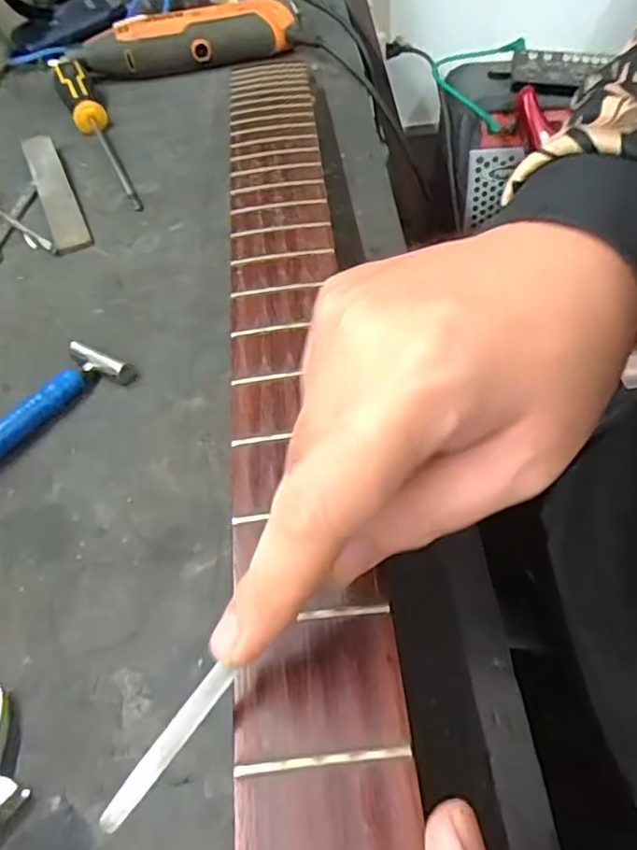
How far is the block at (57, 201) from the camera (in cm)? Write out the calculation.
Opposite edges: (37, 136), (76, 250)
Physical size parallel to the image plane ≈ 9.2 cm
Size in pixels = √((76 - 37)² + (250 - 136)²) = 120 px
Focal length ≈ 640 px
Distance from the camera = focal length × physical size / size in pixels = 640 × 9.2 / 120 = 49.1 cm
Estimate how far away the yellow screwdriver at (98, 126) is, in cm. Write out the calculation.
Opposite edges: (59, 57), (141, 211)
Physical size parallel to the image plane ≈ 15.0 cm
Size in pixels = √((141 - 59)² + (211 - 57)²) = 174 px
Distance from the camera = focal length × physical size / size in pixels = 640 × 15.0 / 174 = 55.2 cm
